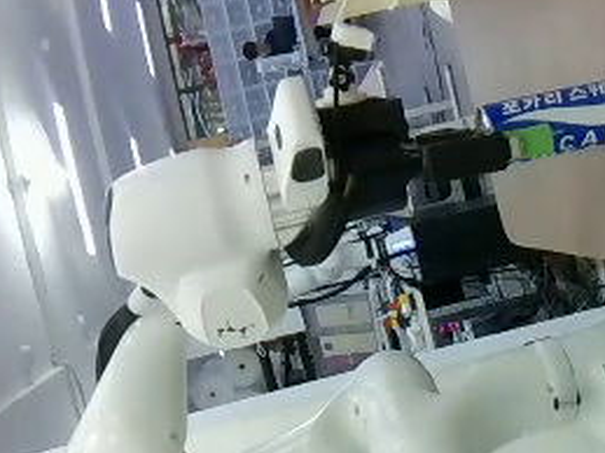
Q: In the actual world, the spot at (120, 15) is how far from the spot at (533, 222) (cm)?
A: 547.3 cm
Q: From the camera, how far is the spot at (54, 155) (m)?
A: 4.553 m
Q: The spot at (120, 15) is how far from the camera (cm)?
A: 607.9 cm
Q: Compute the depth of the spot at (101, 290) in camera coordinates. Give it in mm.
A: 4697 mm
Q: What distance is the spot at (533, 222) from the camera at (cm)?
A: 110.3 cm
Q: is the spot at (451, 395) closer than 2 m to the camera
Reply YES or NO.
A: YES
